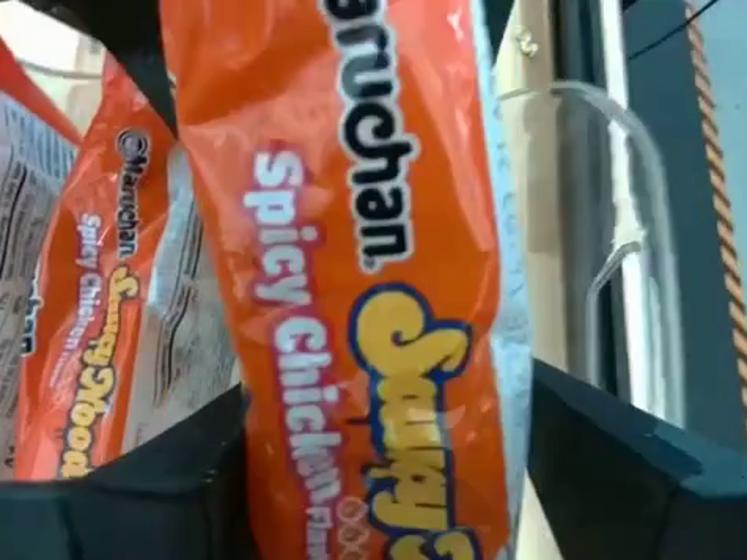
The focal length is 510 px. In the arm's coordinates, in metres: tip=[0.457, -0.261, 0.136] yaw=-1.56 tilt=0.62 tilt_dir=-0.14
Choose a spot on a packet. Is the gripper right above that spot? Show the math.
Packet: pixel (365, 283)
Going straight down, the gripper lands at: (409, 372)
Error right in the picture ≈ -0.014 m
Error up in the picture ≈ 0.007 m
Picture right, in the arm's axes = (cos(yaw), sin(yaw)) = (cos(-1.56), sin(-1.56)) = (0.011, -1.000)
Picture up, in the arm's axes = (-sin(yaw), cos(yaw)) = (1.000, 0.011)
Move = error right * picture right + error up * picture up = -0.014 * (0.011, -1.000) + 0.007 * (1.000, 0.011) = (0.007, 0.014) m
Goal = tip + move = (0.457, -0.261) + (0.007, 0.014) = (0.464, -0.247) m
Length of the move = sqrt(0.007^2 + 0.014^2) = 0.016 m
Lined up (within 0.02 m)? 0.016 < 0.02, so yes
